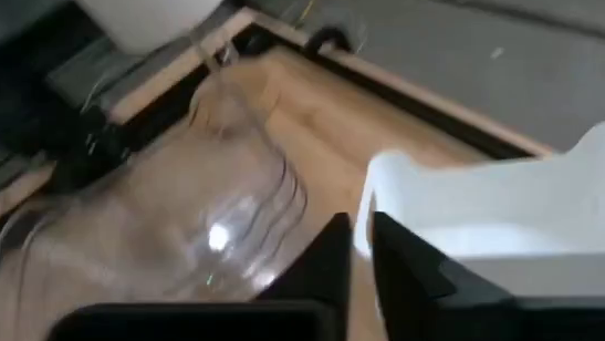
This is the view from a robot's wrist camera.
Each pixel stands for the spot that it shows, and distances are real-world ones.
**Question:** What is the direct line distance between the spot at (x=44, y=283) and the spot at (x=185, y=219)? Roughly is fine.
**Answer:** 8 in

**Question:** What is the direct line distance between the spot at (x=597, y=166) and the spot at (x=477, y=176)? Roughly is fine.
**Answer:** 4 in

**Question:** What is the direct line distance between the spot at (x=193, y=152) and the spot at (x=87, y=0)? Roughly is fine.
**Answer:** 9 in

**Question:** Which is closer to the camera if you compare the spot at (x=597, y=166) and the spot at (x=185, y=219)?
**Answer:** The spot at (x=597, y=166)

